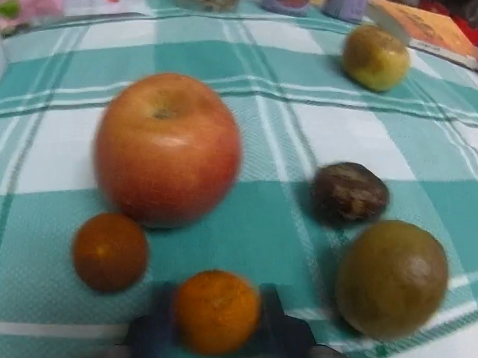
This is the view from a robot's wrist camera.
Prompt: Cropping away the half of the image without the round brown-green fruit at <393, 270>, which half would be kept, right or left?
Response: right

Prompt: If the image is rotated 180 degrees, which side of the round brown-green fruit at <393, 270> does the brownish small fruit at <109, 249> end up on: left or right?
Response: right

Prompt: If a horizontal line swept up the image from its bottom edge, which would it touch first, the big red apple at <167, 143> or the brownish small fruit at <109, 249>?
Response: the brownish small fruit

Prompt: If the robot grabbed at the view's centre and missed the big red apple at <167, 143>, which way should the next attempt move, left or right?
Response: left

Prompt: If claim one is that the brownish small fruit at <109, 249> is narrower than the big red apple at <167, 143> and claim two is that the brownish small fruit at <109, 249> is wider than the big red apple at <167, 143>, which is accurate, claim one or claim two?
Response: claim one

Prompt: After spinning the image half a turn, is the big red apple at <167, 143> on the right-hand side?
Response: yes

